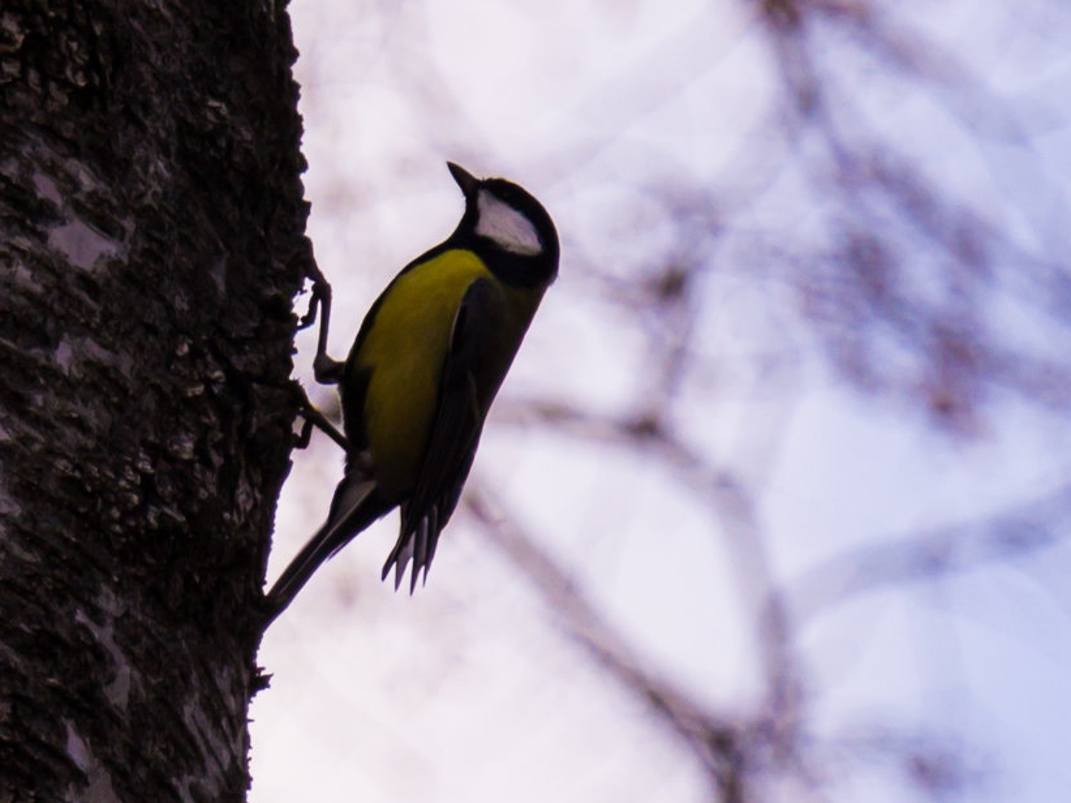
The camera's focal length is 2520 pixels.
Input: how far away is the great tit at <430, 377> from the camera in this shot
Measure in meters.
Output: It's about 0.616 m away.
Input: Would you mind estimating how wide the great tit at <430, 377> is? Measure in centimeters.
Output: My estimate is 4.9 cm.
